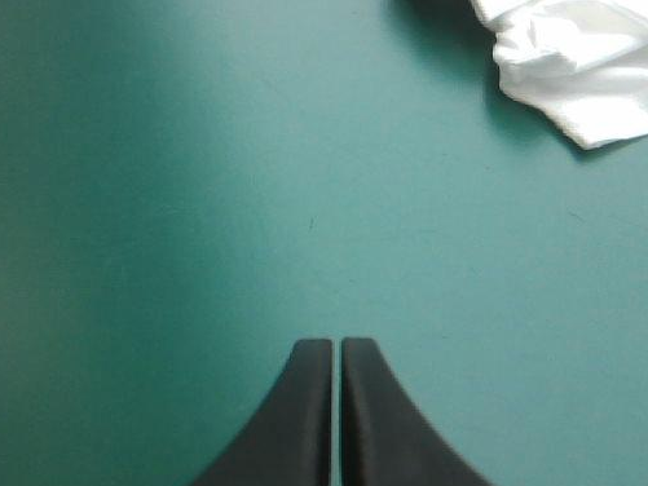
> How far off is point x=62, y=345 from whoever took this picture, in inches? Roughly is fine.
10 in
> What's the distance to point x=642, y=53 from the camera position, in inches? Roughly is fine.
12 in
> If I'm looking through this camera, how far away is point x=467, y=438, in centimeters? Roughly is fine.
22 cm
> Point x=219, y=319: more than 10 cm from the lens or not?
Yes
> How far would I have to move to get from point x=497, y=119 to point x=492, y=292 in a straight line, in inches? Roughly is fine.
3 in
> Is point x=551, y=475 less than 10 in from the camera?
Yes
